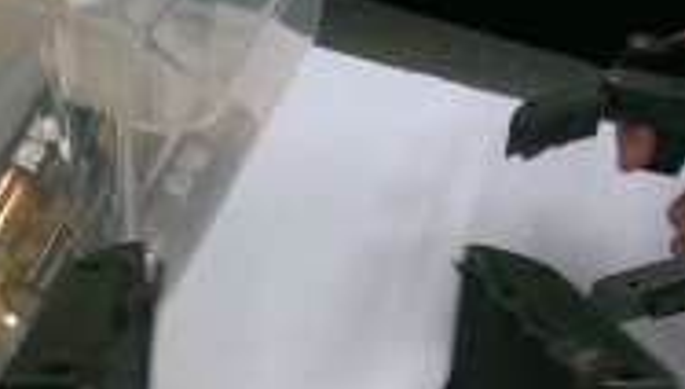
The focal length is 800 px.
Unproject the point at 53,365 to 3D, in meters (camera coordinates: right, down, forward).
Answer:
(-0.028, 0.016, 0.072)

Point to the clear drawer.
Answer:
[184,9]

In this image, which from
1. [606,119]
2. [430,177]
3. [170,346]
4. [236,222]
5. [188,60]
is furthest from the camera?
[430,177]

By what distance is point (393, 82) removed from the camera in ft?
1.78

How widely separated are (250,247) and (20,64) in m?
0.35

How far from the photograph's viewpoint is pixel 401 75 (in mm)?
548

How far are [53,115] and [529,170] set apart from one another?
0.44m

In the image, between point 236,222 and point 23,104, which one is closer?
point 23,104

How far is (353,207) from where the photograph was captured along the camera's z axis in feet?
1.52

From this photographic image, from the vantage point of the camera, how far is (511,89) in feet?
4.62

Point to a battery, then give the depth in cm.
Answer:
[5,200], 10.3 cm

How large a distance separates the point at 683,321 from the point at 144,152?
403mm

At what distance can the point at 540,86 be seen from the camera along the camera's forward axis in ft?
4.66

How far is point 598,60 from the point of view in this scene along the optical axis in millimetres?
1461

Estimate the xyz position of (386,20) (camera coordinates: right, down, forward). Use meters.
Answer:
(0.069, -0.301, 1.461)

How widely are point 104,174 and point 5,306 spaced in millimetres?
47

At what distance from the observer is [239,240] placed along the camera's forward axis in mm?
435

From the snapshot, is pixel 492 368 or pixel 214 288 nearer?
pixel 492 368

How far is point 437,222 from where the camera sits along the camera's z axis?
0.47m
